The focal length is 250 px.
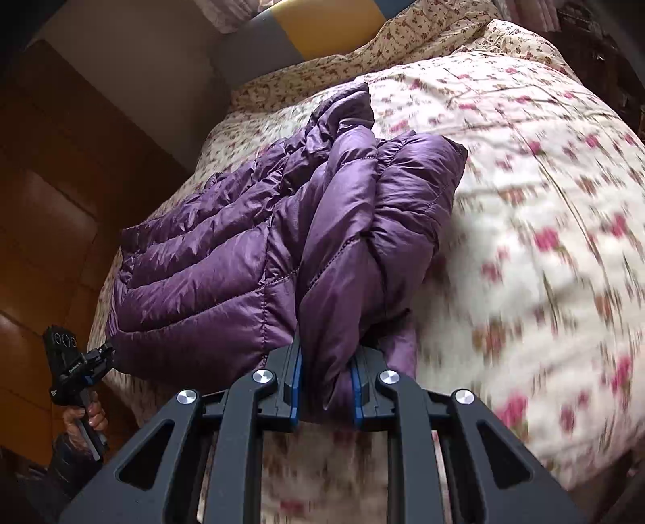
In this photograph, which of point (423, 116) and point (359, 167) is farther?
point (423, 116)

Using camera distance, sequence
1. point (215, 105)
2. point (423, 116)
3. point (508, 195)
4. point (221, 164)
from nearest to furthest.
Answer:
1. point (508, 195)
2. point (423, 116)
3. point (221, 164)
4. point (215, 105)

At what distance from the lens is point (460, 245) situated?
0.557 feet

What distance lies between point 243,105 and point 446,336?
121.7cm

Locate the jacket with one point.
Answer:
[226, 262]

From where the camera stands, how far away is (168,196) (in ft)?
5.248

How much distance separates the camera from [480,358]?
0.419ft

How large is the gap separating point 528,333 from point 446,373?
0.061 m

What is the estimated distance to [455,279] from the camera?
0.527 feet

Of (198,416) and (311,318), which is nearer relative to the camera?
(198,416)

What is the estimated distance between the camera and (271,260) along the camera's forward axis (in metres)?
0.149

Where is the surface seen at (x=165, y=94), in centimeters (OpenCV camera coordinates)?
(-103.9, -120.6, 112.4)

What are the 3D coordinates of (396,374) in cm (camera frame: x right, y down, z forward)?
(2.6, 3.4, 7.8)

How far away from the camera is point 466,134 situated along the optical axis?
21.1 centimetres

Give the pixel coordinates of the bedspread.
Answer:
[544, 202]

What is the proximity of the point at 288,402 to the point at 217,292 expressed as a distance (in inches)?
3.86

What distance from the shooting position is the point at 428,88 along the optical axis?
11.37 inches

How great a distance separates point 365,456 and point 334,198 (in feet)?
0.505

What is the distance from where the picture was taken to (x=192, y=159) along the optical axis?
165.8 cm
